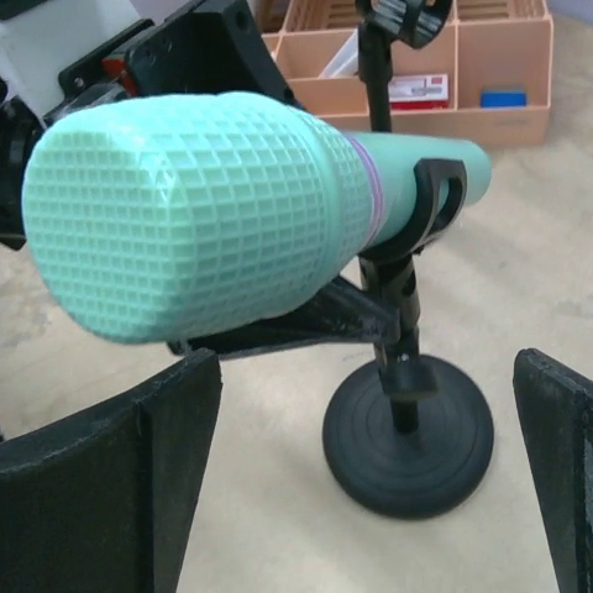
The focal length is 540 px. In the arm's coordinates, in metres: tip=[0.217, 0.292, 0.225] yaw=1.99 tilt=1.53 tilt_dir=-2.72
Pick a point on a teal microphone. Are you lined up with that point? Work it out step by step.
Teal microphone: at (204, 200)
Spot straight below the gripper: (367, 359)
Gap right in the image ≈ -0.015 m
Gap up in the image ≈ -0.017 m, ignoring height (the point only appears above the landing spot because of the viewpoint)
Image right, in the arm's axes = (cos(yaw), sin(yaw)) = (cos(1.99), sin(1.99)) = (-0.407, 0.913)
Image up, in the arm's axes = (-sin(yaw), cos(yaw)) = (-0.913, -0.407)
Move = gap right × image right + gap up × image up = -0.015 × (-0.407, 0.913) + (-0.017) × (-0.913, -0.407) = (0.022, -0.007) m
Goal = tip + move = (0.217, 0.292) + (0.022, -0.007) = (0.239, 0.285) m
Length of the move = √(0.022² + (-0.007)²) = 0.023 m
Lined up (within 0.02 m)? 0.023 ≥ 0.02, so no
